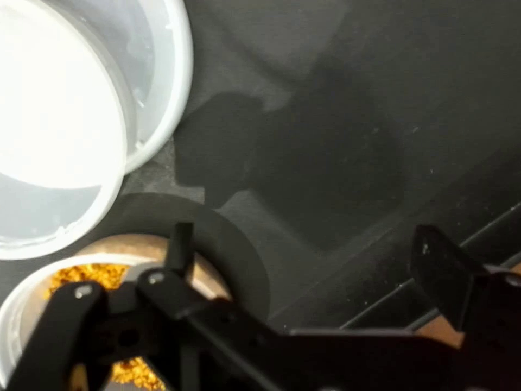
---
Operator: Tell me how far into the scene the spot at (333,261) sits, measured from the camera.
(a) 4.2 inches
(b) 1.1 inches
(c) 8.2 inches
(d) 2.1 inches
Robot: c
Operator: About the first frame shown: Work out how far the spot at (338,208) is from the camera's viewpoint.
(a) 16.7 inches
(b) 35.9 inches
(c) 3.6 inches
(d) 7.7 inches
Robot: d
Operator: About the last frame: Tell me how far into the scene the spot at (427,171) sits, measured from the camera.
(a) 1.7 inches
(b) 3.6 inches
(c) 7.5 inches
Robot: c
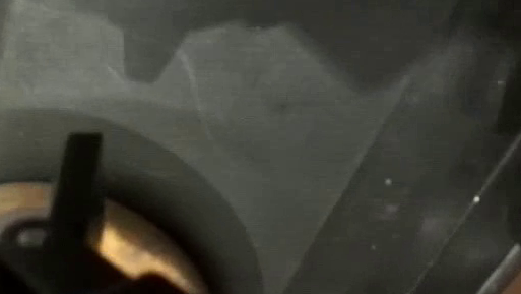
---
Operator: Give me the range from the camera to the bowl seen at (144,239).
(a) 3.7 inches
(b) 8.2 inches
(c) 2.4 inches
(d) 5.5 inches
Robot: b
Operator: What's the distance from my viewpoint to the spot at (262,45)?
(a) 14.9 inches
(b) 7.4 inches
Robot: b
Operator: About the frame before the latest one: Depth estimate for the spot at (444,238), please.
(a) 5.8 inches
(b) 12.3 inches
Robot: a
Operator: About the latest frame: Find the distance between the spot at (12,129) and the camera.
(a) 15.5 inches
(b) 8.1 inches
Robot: b
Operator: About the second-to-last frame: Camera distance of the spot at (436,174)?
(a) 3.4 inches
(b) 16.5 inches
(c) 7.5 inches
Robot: c
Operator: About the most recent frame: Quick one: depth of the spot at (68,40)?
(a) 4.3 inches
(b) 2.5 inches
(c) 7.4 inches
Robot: c
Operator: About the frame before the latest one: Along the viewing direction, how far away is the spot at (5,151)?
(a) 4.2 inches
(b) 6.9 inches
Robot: b
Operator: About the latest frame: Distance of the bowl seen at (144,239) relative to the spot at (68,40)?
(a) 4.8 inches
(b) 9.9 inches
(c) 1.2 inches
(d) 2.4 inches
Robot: d
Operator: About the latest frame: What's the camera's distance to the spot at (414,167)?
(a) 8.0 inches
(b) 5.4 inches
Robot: a
